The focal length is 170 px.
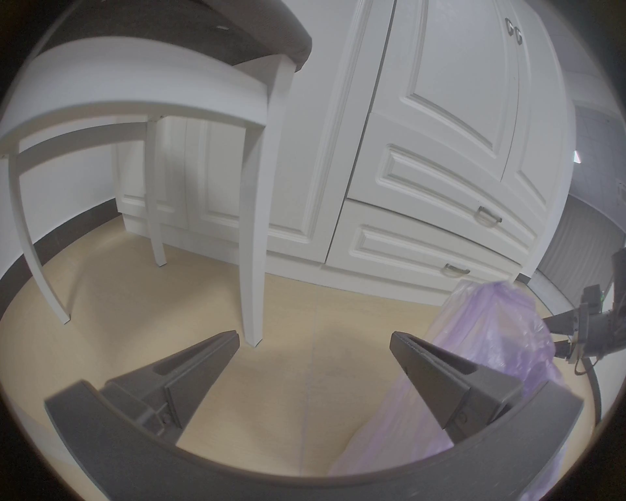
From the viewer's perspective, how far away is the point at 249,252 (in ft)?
0.61

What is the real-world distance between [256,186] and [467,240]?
533 mm

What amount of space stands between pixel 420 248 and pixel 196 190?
601 millimetres

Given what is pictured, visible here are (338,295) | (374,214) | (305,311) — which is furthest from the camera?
(338,295)

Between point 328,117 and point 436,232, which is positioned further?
point 436,232

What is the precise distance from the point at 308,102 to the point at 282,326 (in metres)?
0.47

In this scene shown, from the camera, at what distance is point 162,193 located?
370 millimetres

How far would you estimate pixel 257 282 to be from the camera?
21.7 cm

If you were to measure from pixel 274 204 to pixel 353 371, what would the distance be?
1.302 feet

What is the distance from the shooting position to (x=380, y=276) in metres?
0.45

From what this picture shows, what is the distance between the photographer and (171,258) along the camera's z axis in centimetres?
43.0

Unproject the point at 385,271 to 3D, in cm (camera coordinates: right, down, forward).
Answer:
(20.0, 5.7, 44.3)

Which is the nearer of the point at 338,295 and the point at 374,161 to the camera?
the point at 374,161

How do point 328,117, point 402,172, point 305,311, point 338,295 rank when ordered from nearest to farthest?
point 328,117 < point 402,172 < point 305,311 < point 338,295

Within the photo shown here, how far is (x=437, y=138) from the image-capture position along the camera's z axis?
0.865 feet

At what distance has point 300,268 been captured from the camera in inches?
18.50

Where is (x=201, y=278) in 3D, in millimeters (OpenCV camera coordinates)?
(-300, 75, 404)

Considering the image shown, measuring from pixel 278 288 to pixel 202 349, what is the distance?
39.4cm

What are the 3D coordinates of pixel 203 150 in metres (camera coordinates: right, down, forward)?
(-0.255, -0.236, 0.315)

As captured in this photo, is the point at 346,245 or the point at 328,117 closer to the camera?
the point at 328,117

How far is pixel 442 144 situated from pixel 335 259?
37.5 centimetres

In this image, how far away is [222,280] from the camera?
418 millimetres

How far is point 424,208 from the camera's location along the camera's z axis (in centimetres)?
34.2
